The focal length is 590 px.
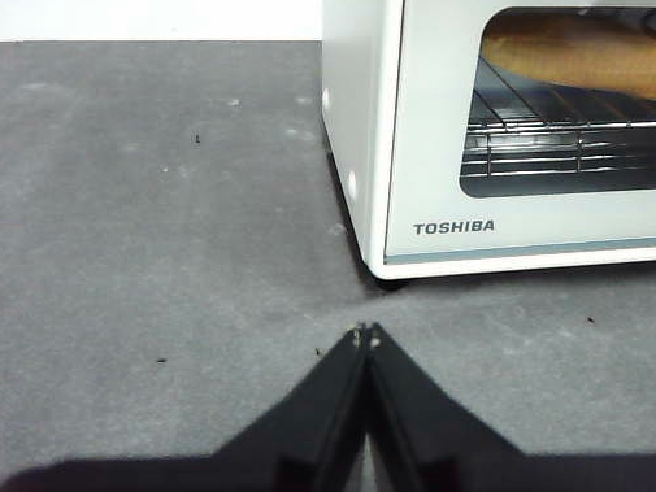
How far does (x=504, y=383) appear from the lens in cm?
27.4

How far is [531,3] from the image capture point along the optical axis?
8.72 inches

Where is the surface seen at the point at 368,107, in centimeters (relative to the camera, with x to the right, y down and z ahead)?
(1.8, -6.3, 26.4)

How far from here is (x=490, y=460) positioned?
56 mm

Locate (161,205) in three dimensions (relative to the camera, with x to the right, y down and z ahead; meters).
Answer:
(-0.110, -0.027, 0.398)

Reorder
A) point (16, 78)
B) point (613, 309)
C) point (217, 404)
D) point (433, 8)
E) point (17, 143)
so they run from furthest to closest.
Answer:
1. point (16, 78)
2. point (17, 143)
3. point (613, 309)
4. point (217, 404)
5. point (433, 8)

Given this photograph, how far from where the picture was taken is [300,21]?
2.295 ft

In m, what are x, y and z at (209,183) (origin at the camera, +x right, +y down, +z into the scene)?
(-0.083, -0.044, 0.422)

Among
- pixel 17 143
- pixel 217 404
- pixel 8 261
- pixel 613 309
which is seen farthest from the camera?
pixel 17 143

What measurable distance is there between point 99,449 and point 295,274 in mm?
134

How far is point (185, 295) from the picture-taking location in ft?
1.062

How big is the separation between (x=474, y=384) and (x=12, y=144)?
39.2 centimetres

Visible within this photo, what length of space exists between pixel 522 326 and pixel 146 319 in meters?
0.194

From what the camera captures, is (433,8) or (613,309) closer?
(433,8)

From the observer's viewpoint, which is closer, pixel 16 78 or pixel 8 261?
pixel 8 261

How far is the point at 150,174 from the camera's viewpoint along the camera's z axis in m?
0.431

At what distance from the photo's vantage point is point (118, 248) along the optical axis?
1.174 ft

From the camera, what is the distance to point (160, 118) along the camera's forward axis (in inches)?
20.14

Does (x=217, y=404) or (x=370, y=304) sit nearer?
(x=217, y=404)

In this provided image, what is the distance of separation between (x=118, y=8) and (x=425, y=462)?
2.324ft

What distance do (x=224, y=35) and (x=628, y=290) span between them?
0.547 m

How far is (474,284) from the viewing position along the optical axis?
33.2 cm

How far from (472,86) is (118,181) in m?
0.277
